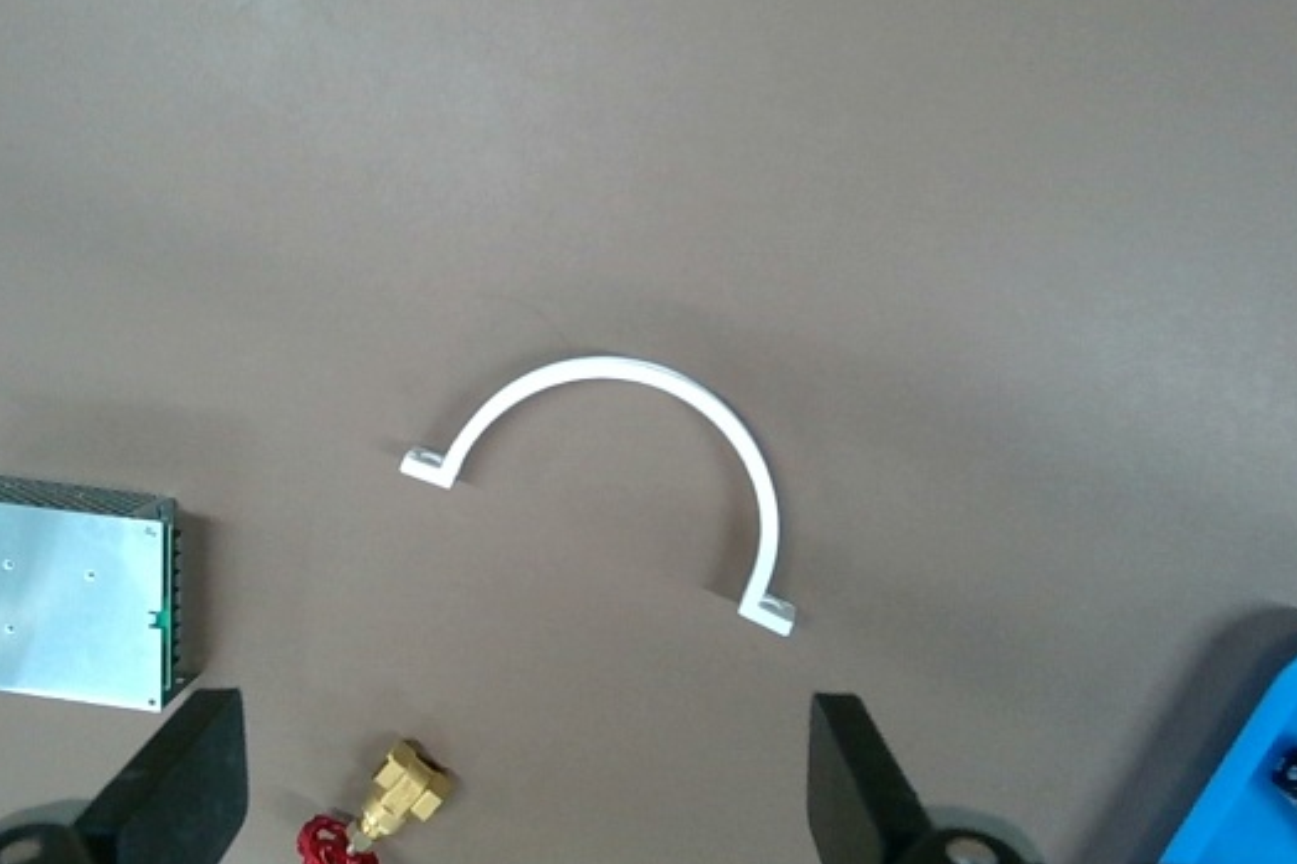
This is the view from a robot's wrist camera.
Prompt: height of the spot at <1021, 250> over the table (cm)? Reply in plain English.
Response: Its height is 0.0 centimeters.

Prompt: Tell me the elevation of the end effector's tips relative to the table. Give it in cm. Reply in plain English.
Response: The drop is 30.2 centimeters.

